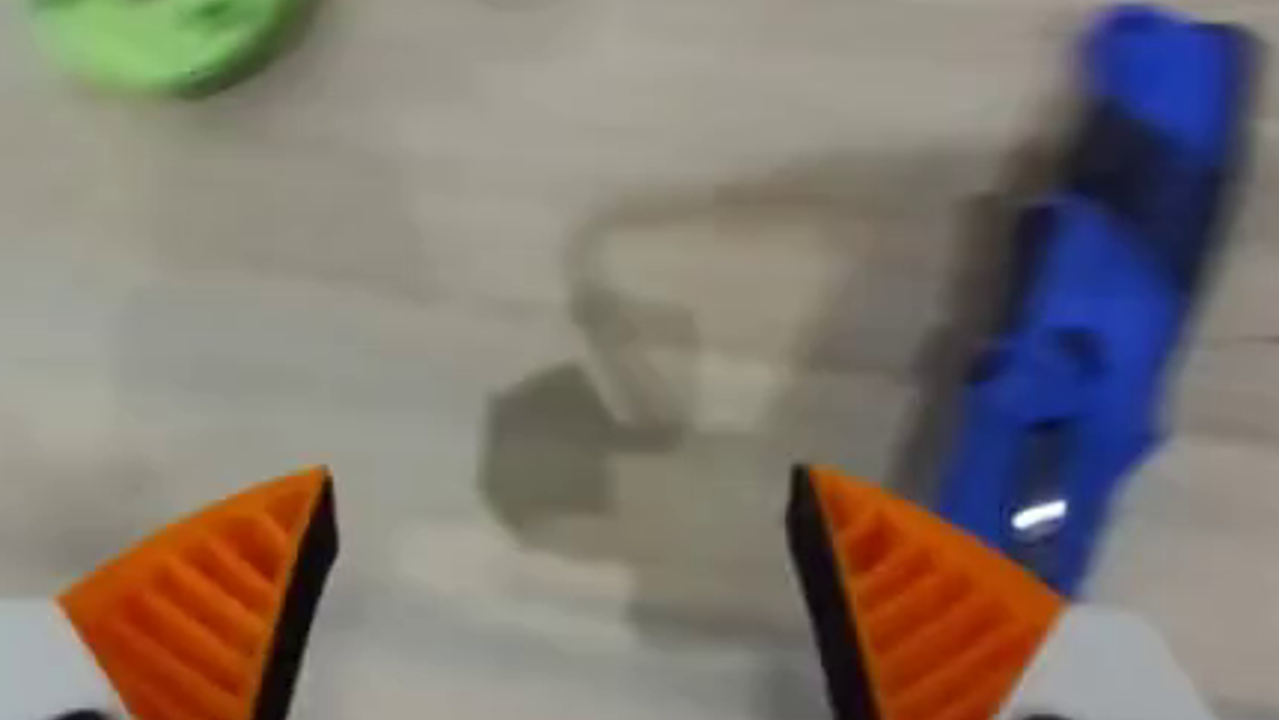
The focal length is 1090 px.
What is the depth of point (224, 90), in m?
0.36
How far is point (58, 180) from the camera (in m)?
0.37
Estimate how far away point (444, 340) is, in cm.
35.7
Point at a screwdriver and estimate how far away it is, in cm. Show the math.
Location: (1090, 316)
Endpoints: (1012, 257), (1189, 326)
Apparent size = √((1189 - 1012)² + (326 - 257)²) = 190 px
Physical size ≈ 4.9 cm
Distance = focal length × physical size / apparent size = 1090 × 4.9 / 190 = 28.1 cm
